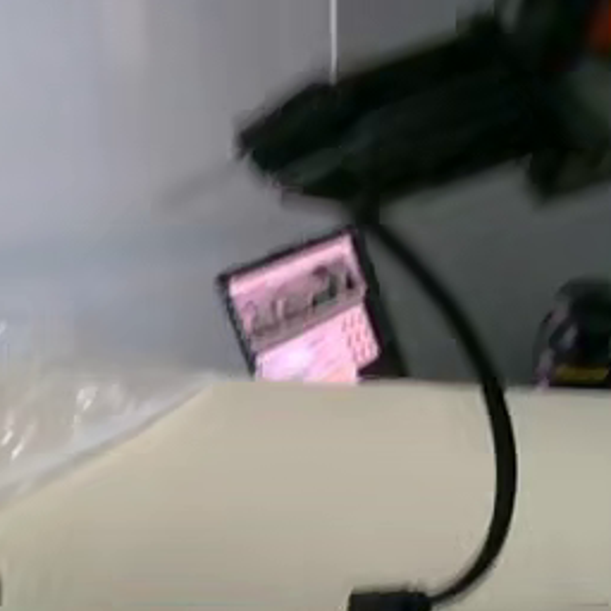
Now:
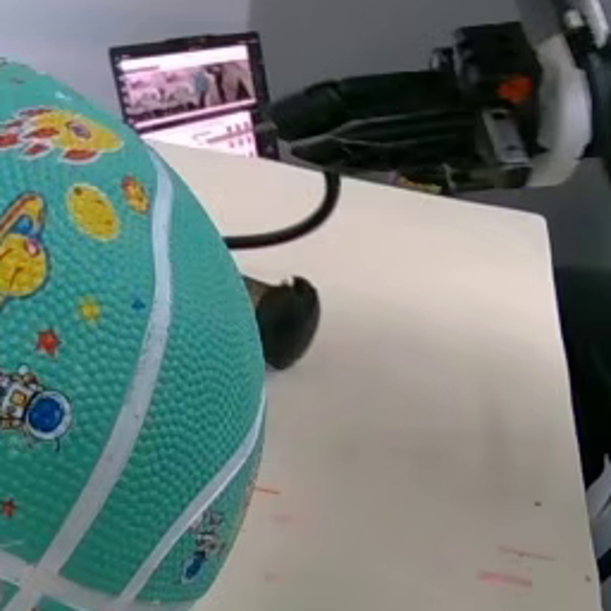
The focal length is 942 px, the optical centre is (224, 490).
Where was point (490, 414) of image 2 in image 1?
out of view
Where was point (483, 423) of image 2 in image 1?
out of view
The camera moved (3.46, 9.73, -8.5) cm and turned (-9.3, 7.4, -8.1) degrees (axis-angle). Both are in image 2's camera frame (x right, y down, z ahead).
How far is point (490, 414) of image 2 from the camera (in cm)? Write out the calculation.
Match in image 1: out of view, so can't triangulate
Estimated depth ~ 43.2 cm
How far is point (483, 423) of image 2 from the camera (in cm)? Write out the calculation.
Match in image 1: out of view, so can't triangulate
Estimated depth ~ 42.6 cm
